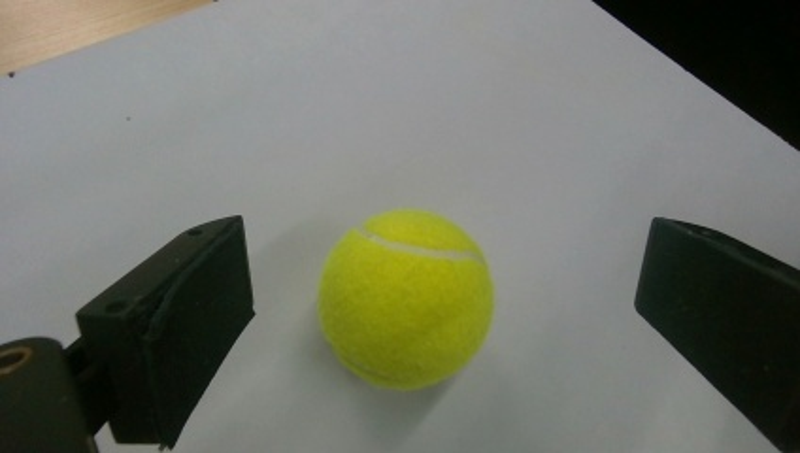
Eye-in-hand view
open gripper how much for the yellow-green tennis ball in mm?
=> 59 millimetres
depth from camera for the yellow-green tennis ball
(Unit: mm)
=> 127 millimetres
